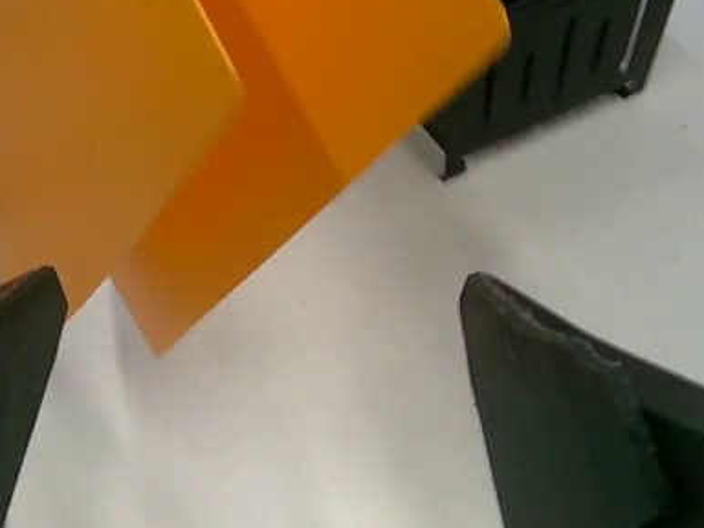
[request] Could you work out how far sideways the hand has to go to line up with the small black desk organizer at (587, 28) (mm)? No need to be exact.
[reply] Best guess: 205 millimetres to the right.
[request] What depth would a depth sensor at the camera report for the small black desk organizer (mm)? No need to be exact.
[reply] I'd say 486 millimetres.
